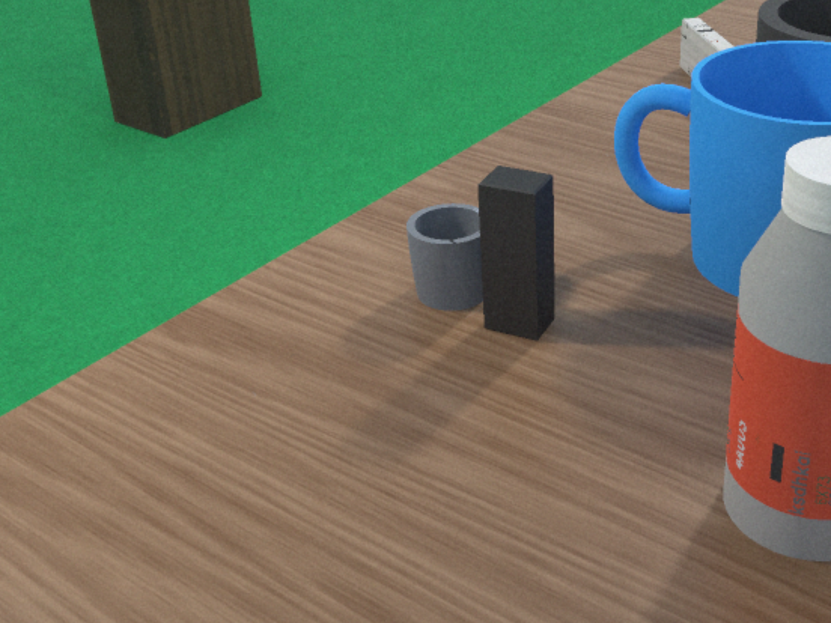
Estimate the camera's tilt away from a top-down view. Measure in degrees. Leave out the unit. 58
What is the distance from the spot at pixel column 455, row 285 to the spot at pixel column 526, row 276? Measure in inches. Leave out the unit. 1.4
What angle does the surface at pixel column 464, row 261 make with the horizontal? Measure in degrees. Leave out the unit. 87
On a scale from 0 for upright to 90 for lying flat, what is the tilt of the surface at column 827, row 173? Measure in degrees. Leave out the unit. 90
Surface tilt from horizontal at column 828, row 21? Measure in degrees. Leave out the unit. 90
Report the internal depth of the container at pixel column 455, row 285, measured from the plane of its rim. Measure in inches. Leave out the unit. 0.9
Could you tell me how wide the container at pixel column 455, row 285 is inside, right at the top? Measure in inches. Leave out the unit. 1.0
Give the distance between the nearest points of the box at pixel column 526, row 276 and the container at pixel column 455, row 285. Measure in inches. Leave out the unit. 0.3
